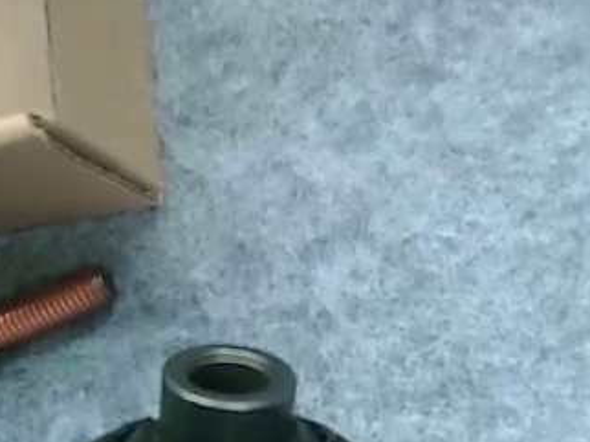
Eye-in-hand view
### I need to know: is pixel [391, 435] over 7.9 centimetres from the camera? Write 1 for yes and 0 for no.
1

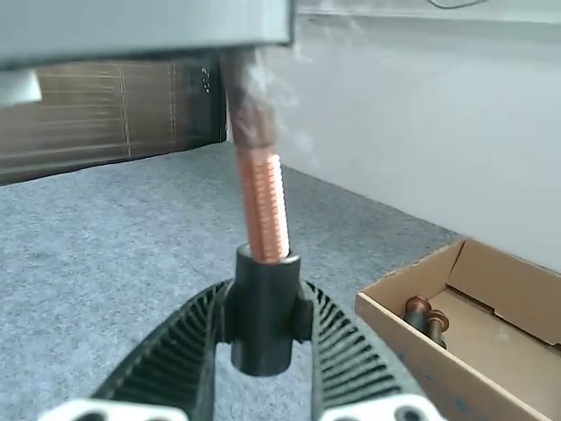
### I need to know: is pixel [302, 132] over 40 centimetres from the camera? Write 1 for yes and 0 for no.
1

